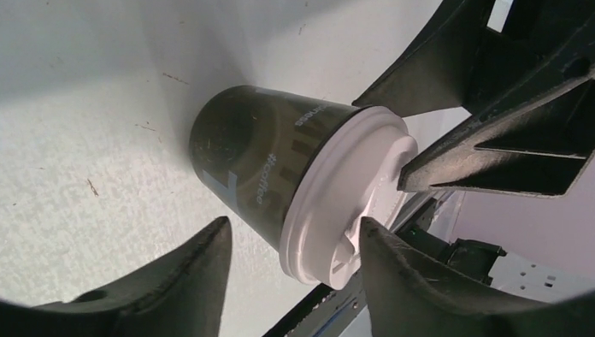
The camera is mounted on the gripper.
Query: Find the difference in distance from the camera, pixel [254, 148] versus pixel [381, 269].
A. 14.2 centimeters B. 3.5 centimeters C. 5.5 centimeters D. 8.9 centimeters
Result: C
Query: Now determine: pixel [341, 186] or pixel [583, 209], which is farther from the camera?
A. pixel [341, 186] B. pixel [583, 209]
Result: B
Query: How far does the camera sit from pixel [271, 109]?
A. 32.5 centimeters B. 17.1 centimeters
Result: B
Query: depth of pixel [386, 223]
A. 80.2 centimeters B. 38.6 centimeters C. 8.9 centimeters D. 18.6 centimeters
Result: D
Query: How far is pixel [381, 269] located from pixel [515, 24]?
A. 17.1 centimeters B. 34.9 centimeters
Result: A
